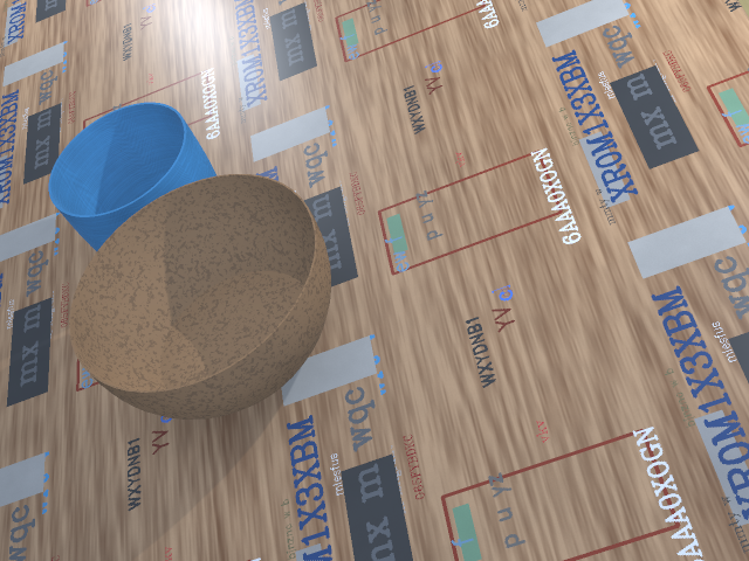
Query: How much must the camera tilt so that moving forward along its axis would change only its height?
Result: about 44°
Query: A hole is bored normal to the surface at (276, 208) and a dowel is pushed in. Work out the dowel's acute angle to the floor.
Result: about 14°
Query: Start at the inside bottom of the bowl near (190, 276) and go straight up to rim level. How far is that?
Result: about 6.8 cm
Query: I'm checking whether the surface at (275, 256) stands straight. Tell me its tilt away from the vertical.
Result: about 41°
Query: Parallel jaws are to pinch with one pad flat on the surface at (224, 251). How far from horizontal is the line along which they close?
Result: about 35°
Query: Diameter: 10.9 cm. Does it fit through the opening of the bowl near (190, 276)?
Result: yep
